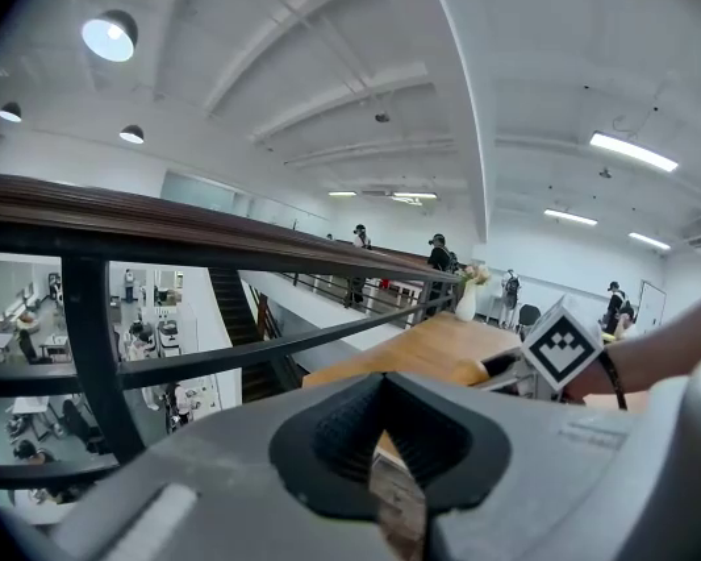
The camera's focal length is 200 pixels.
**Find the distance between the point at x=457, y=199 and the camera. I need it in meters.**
~4.668m.

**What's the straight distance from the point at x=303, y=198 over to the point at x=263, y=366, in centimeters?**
~512.4cm.

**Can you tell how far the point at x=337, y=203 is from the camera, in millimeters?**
~6479mm.

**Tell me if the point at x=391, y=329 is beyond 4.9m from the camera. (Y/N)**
N.

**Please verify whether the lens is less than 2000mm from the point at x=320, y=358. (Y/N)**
N.

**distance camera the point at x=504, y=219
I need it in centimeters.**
~408.4cm.

